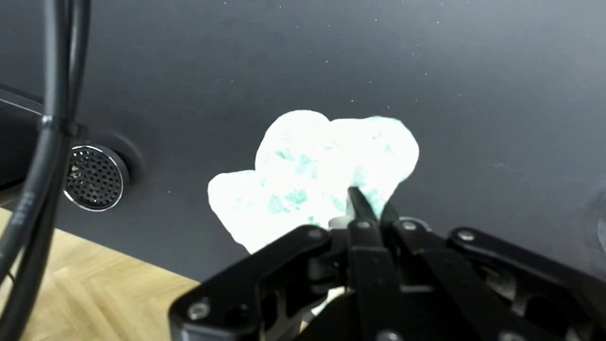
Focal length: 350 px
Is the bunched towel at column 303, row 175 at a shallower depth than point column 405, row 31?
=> yes
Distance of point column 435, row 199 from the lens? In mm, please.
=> 466 mm
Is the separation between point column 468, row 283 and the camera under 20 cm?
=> yes
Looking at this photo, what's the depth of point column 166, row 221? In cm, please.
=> 50.7 cm
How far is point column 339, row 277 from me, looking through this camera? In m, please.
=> 0.125 m
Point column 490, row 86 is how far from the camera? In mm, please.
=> 417 mm
